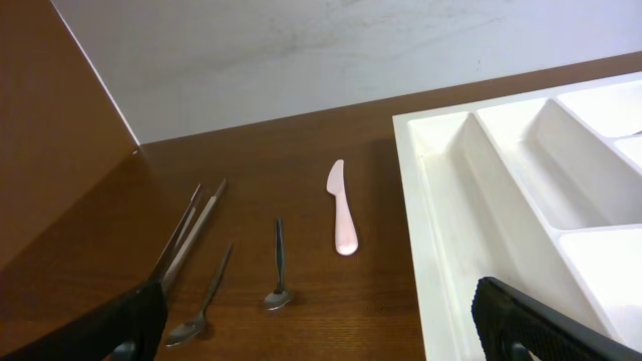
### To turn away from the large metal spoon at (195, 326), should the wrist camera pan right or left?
Right

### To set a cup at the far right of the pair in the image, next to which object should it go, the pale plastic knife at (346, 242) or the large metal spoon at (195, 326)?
The pale plastic knife

